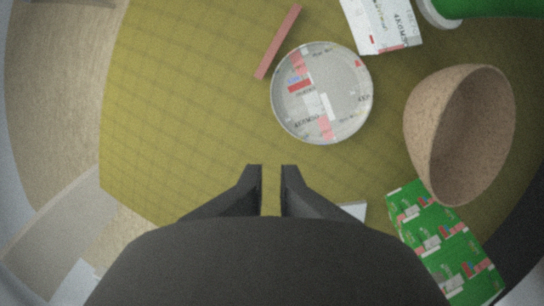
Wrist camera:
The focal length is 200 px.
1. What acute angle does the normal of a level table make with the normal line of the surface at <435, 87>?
81 deg
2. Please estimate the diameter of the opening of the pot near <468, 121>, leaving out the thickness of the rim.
18 cm
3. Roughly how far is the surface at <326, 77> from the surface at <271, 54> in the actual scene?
7 cm
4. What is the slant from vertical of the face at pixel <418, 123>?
9 deg
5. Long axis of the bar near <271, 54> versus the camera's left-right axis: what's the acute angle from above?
62 deg
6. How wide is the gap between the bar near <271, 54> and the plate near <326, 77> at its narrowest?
1 cm
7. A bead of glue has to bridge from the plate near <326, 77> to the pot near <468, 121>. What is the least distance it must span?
5 cm
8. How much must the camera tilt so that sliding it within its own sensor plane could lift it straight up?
65 deg
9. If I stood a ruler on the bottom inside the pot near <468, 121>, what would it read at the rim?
10 cm
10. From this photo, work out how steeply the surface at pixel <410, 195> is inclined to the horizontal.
90 deg
